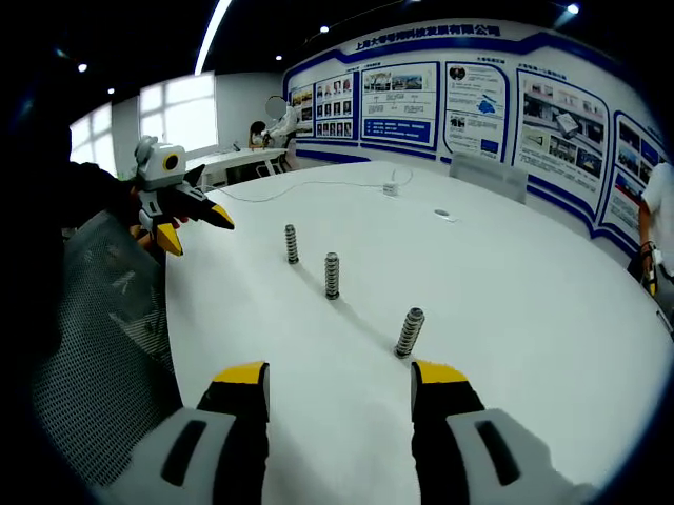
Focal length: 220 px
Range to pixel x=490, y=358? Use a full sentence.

The range from the camera to pixel x=490, y=358 is 18.0cm.

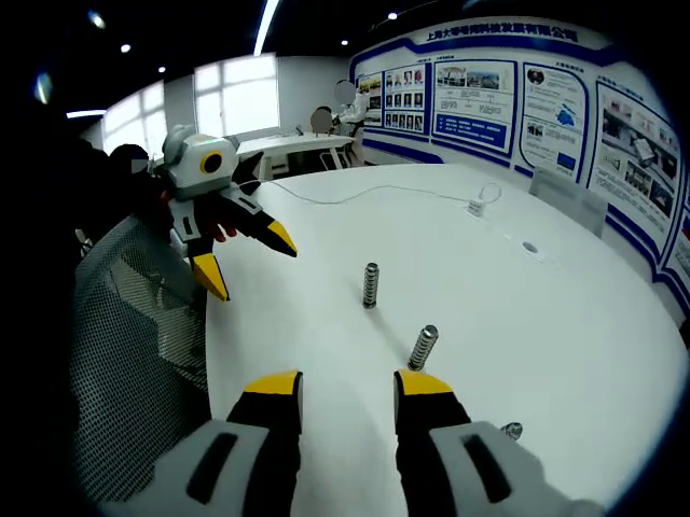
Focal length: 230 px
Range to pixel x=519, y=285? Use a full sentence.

The range from the camera to pixel x=519, y=285 is 28.9cm.

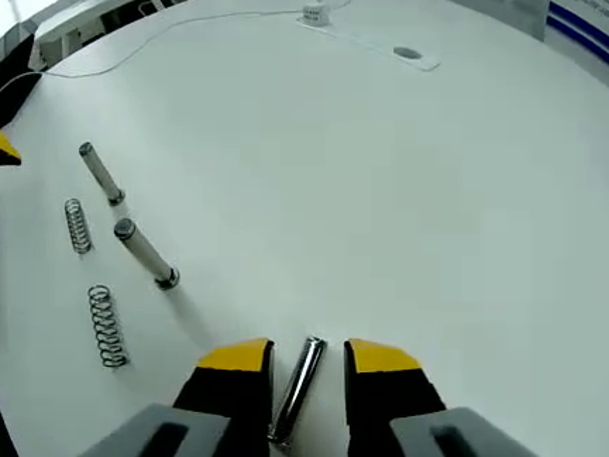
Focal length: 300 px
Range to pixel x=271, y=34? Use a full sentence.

The range from the camera to pixel x=271, y=34 is 38.9cm.

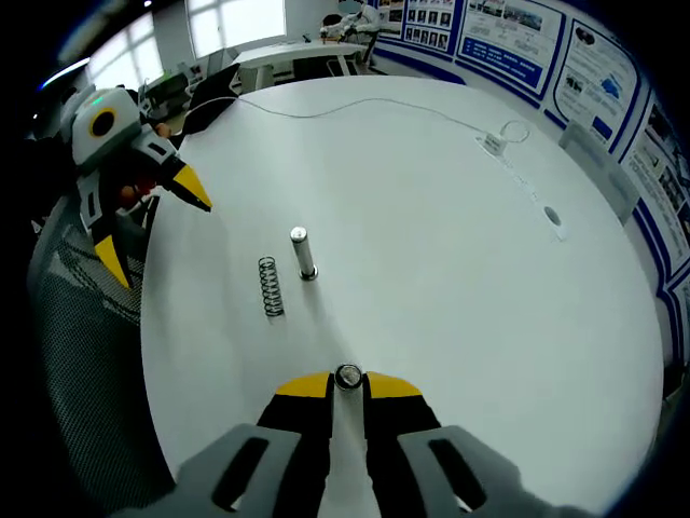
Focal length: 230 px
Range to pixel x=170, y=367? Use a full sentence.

The range from the camera to pixel x=170, y=367 is 15.0cm.

